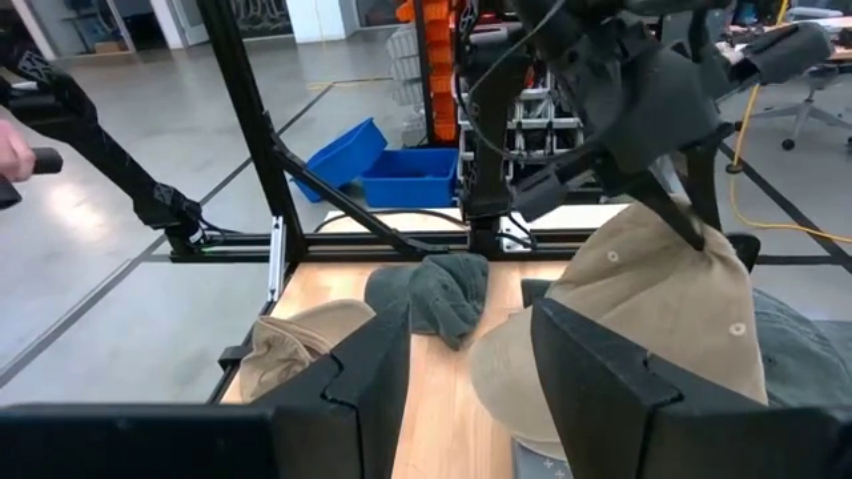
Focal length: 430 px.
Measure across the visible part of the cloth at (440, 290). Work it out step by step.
Real span ≈ 18.1 cm
Endpoints: (386, 267), (483, 309)
Span in pixels = sqrt((483 - 386)^2 + (309 - 267)^2) = 106 px
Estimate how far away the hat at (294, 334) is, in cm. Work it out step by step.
Real span ≈ 17.2 cm
Endpoints: (240, 373), (343, 300)
Span in pixels = sqrt((343 - 240)^2 + (373 - 300)^2) = 126 px
Distance = focal length * real span / span in pixels = 430 * 17.2 / 126 = 58.7 cm
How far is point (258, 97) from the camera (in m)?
0.677
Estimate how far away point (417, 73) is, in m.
2.693
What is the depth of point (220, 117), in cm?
398.2
